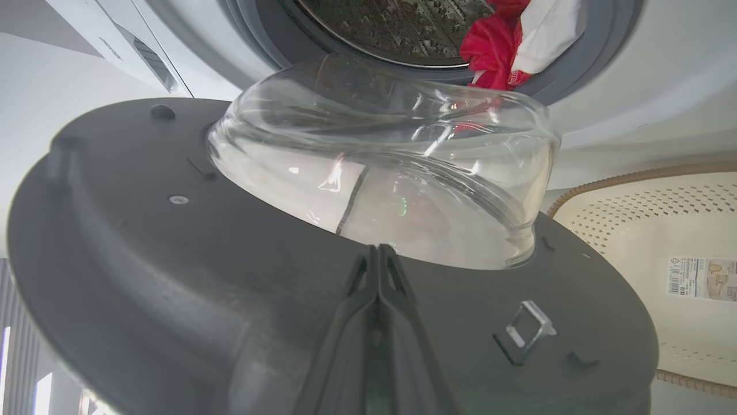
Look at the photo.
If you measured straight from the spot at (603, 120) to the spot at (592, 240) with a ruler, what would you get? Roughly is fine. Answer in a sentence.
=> The real-world distance between the spot at (603, 120) and the spot at (592, 240) is approximately 240 mm.
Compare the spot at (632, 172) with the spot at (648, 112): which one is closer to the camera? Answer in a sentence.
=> Of the spot at (632, 172) and the spot at (648, 112), the one in front from the camera's view is the spot at (648, 112).
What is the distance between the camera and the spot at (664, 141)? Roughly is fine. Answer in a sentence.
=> The camera is separated from the spot at (664, 141) by 275 mm.
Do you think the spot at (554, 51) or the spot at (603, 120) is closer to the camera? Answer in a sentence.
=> Of the spot at (554, 51) and the spot at (603, 120), the lower depth value goes to the spot at (554, 51).
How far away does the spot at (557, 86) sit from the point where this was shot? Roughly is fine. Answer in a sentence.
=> Seen from the camera, the spot at (557, 86) lies at a depth of 267 mm.
